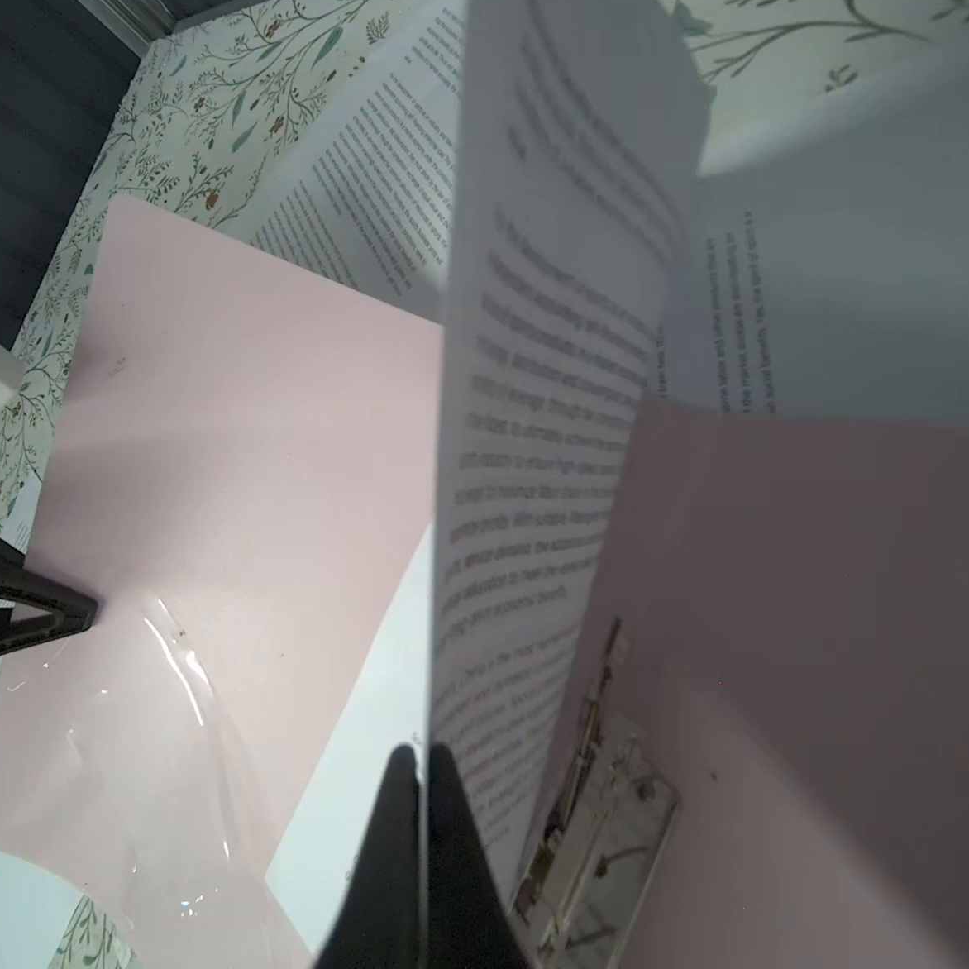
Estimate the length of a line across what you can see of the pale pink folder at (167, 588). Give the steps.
Physical size ≈ 15.6 cm
Endpoints: (28, 555), (371, 638)
Size in pixels = √((371 - 28)² + (638 - 555)²) = 353 px
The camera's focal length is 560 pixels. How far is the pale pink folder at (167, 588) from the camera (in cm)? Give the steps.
Depth = focal length · physical size / size in pixels = 560 · 15.6 / 353 = 24.7 cm
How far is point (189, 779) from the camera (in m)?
0.252
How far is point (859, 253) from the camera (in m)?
0.176
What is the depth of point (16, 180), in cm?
60.0
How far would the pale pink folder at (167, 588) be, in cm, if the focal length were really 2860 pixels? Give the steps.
Depth = focal length · physical size / size in pixels = 2860 · 15.6 / 353 = 126.4 cm
